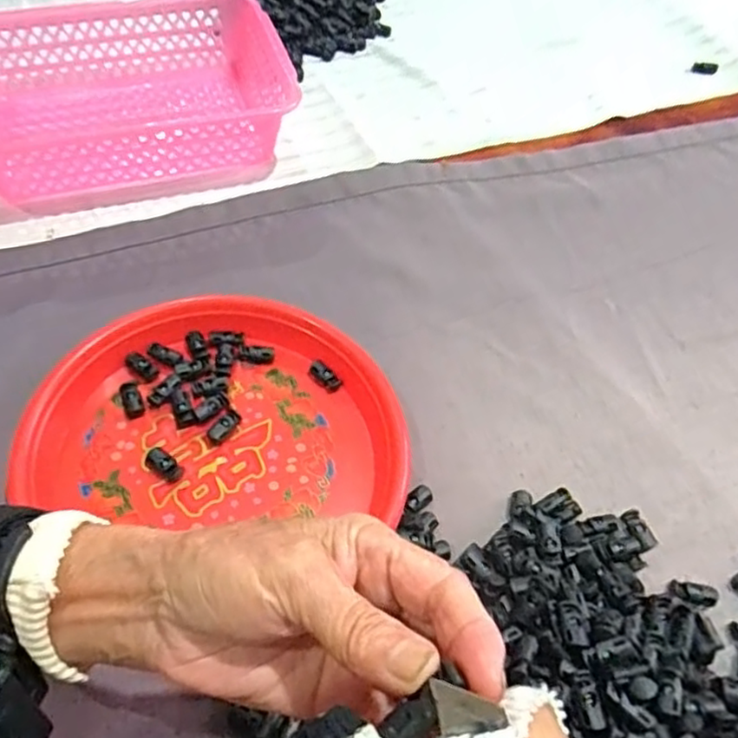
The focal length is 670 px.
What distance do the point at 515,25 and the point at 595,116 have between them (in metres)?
0.173

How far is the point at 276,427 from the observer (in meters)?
0.483

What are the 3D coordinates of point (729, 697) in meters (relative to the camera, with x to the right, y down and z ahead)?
(0.198, 0.181, 0.379)

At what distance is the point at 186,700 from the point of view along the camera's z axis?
0.376m

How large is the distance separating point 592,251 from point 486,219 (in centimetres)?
10.0

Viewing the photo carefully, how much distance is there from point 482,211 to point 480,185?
1.55 inches

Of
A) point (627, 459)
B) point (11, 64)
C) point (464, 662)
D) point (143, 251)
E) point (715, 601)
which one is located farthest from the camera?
point (11, 64)

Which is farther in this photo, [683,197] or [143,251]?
[683,197]

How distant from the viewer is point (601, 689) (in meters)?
0.348

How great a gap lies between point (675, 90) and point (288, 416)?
0.633 meters

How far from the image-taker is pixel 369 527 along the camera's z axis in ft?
0.766

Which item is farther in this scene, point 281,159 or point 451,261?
point 281,159

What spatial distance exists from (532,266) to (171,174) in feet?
1.135

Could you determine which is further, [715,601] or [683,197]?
[683,197]

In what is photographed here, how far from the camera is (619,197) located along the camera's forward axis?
68.3 centimetres

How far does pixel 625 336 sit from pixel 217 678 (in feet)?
1.509

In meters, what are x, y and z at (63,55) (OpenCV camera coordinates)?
(-0.318, -0.326, 0.679)

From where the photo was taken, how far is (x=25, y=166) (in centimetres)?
55.1

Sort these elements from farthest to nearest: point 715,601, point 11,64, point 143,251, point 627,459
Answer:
1. point 11,64
2. point 143,251
3. point 627,459
4. point 715,601

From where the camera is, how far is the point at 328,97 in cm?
74.1

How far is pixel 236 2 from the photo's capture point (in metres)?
0.686

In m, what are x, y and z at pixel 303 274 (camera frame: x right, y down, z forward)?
(-0.059, -0.082, 0.582)

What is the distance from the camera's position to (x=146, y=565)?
233 millimetres
